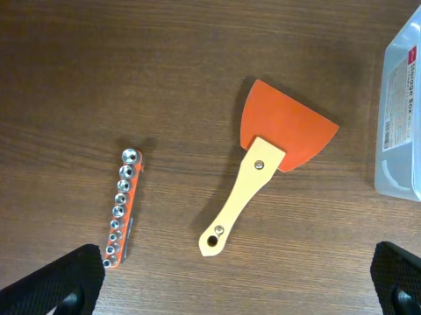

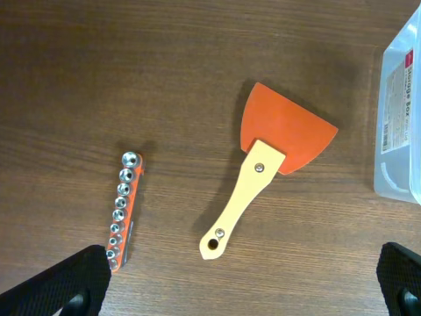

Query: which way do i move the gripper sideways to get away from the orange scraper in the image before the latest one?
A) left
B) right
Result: A)
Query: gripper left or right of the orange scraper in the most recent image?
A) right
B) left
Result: B)
